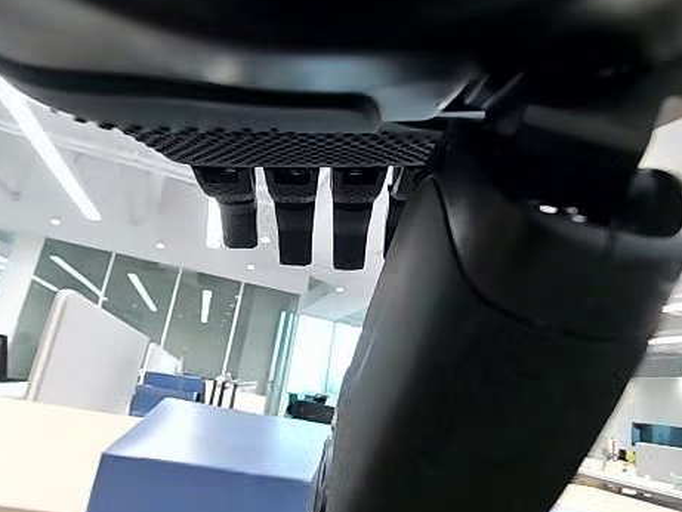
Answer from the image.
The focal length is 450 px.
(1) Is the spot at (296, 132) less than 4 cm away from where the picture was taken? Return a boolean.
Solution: False
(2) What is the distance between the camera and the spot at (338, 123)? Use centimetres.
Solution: 6.8 cm
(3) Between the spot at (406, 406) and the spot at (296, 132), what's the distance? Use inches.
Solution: 1.9 in
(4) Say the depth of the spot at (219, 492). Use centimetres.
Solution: 17.9 cm
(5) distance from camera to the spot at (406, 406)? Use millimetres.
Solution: 70 mm
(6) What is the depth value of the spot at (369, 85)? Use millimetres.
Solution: 61 mm
